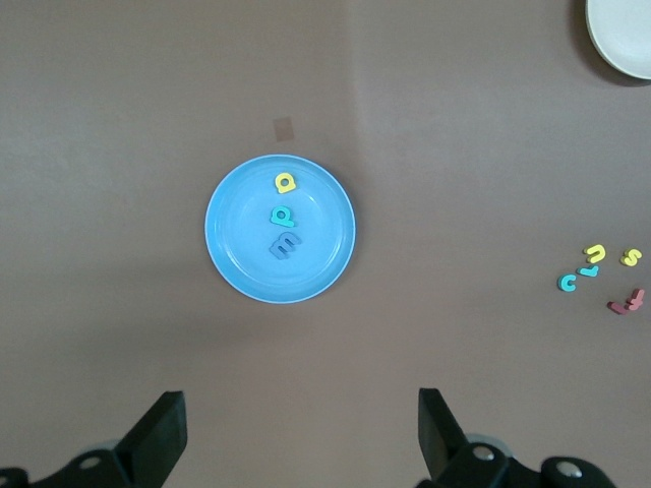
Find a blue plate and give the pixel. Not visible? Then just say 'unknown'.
(320, 208)

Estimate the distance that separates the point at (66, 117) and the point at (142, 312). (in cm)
27.6cm

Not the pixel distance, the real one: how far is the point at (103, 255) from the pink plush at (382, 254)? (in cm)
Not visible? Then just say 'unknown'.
unknown

